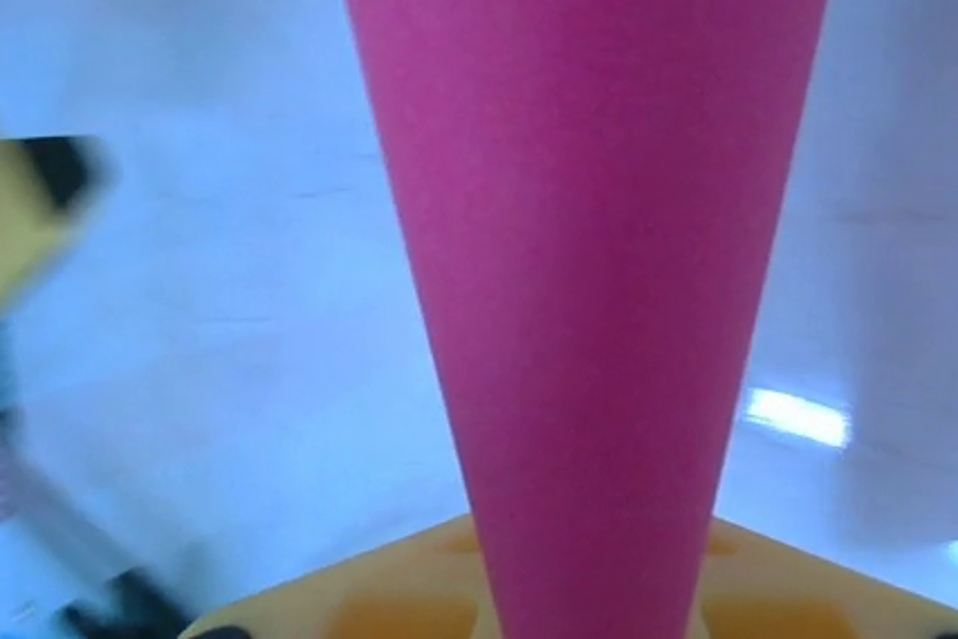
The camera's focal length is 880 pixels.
### Need the vertical delta between the gripper's pointing axis and the paper near (591, 119) in gripper coordinates. Measure in centimetres.
up 5.7

